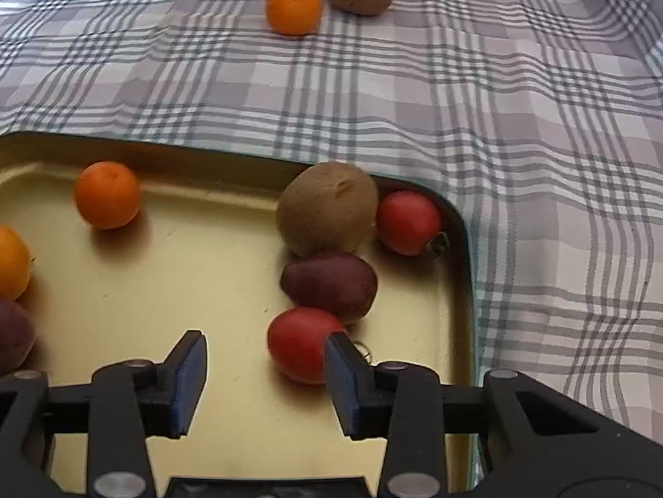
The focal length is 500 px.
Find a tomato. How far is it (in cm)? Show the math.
Location: (303, 342)
Opposite edges: (286, 378), (314, 308)
Apparent span = √((314 − 286)² + (378 − 308)²) = 75 px
True span ≈ 3.4 cm
Depth = focal length × true span ÷ apparent span = 500 × 3.4 ÷ 75 = 22.7 cm
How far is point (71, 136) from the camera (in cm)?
29.3
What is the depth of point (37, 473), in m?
0.055
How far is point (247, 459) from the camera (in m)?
0.208
